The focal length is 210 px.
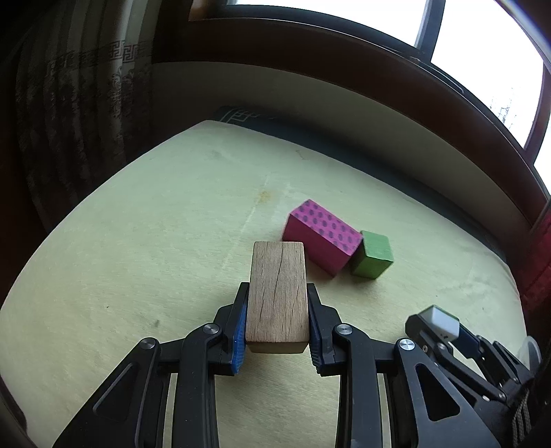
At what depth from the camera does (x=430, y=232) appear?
0.25m

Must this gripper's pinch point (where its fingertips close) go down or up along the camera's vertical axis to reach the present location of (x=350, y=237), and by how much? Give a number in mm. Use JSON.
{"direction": "up", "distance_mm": 31}

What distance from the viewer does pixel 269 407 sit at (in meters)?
0.09

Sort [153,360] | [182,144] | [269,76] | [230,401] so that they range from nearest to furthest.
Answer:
[153,360] → [230,401] → [182,144] → [269,76]

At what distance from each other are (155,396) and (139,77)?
612 mm

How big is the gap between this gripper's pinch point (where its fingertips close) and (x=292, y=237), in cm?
5.7

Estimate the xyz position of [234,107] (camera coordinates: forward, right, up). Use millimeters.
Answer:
(369, -83, 255)

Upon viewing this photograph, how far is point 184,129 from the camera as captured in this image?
462 mm

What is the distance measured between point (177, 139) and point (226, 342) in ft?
0.97

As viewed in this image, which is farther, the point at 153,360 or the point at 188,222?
the point at 188,222

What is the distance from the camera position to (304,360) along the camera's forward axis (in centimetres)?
11.8

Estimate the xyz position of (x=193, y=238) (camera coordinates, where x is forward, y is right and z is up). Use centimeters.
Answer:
(16.5, -6.7, -0.4)

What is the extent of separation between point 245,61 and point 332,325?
0.46 m

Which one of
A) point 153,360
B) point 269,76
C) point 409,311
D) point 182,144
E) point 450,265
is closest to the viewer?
point 153,360

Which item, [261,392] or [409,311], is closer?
[261,392]

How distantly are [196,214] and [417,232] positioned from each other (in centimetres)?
27.0

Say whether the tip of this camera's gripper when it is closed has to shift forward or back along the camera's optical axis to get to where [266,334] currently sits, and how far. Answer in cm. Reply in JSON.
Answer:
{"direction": "back", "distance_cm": 4.5}

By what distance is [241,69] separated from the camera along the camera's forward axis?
33.2 centimetres

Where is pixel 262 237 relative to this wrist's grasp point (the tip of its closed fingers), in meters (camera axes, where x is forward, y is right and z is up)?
(0.051, -0.011, 0.031)

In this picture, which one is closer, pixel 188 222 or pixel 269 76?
pixel 188 222

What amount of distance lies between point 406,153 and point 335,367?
0.43 metres

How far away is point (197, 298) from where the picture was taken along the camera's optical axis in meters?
0.13

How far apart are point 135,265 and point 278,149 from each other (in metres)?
0.24

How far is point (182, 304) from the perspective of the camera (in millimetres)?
127

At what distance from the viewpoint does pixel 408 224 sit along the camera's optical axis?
0.802ft

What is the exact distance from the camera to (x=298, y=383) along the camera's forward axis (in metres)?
0.11

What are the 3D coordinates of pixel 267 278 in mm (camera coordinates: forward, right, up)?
(104, -4, -23)
